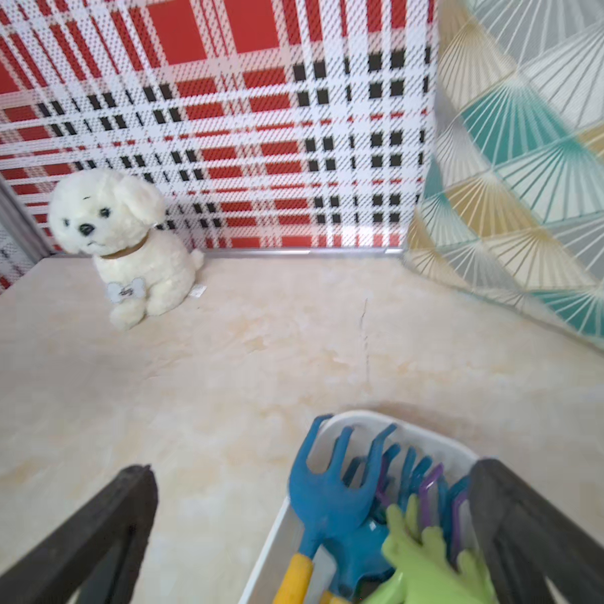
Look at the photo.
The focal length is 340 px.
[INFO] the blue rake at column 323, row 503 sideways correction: right: 1.0 cm
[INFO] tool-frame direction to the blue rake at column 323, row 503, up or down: down
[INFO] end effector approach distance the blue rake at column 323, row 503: 11.1 cm
